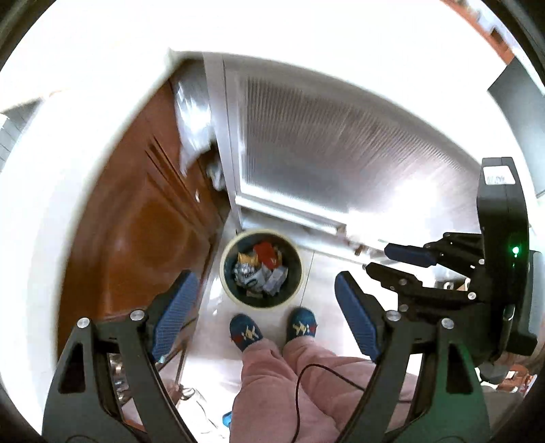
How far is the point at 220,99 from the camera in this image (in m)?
0.20

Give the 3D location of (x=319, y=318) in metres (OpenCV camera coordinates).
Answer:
(0.195, 0.386, 0.714)

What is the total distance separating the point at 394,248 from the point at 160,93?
0.921ft

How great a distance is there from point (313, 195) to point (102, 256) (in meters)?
0.34

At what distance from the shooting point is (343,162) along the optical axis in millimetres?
266

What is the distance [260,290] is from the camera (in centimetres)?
64.0

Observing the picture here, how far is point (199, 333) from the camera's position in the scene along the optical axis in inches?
26.22

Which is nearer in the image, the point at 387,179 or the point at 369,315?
the point at 369,315

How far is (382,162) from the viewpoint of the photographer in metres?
0.23

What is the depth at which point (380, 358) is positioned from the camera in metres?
0.05

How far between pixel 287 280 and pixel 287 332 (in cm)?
22.4

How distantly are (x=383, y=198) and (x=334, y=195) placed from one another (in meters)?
0.09

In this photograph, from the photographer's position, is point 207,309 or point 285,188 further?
point 207,309

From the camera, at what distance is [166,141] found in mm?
224

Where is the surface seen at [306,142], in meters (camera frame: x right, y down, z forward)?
(0.049, -0.093, 0.254)

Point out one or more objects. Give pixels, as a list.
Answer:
- thin black cable (297, 396)
- white ribbed-glass door (324, 153)

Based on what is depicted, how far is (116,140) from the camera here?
128 millimetres

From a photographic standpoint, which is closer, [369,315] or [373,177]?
[369,315]
